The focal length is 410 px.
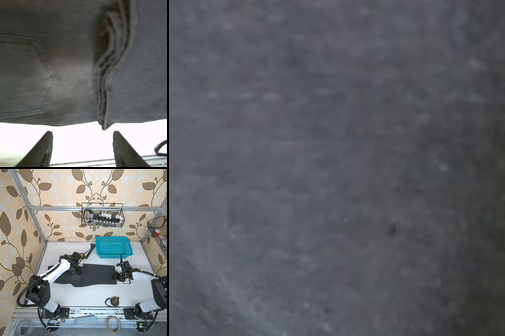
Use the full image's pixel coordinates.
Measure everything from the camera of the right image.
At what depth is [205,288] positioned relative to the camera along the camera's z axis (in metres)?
0.104

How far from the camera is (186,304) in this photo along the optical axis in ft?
0.364

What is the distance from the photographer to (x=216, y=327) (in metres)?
0.108

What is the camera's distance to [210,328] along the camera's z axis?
0.109 m
